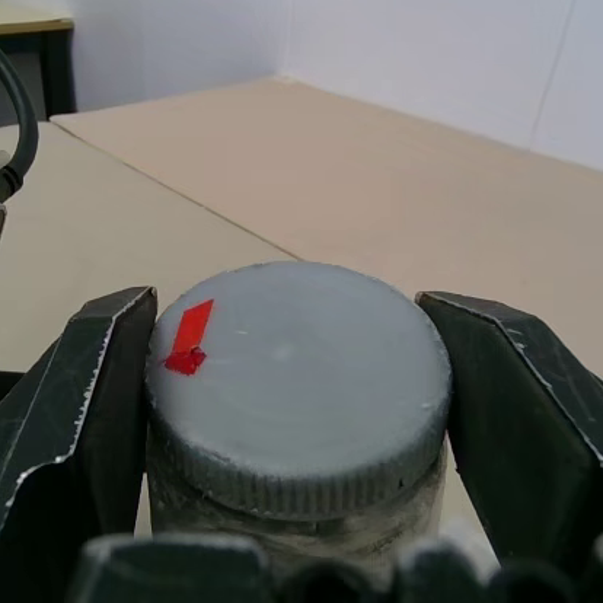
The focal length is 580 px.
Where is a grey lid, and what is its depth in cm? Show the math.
Location: (310, 414)
Edge pixels: (147, 391), (449, 391)
Apparent span = 449 − 147 = 302 px
Actual span ≈ 4.3 cm
Distance from the camera = focal length × actual span ÷ apparent span = 580 × 4.3 ÷ 302 = 8.3 cm
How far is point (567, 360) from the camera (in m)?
0.07
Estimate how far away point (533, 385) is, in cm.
6.6
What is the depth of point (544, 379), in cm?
6.6
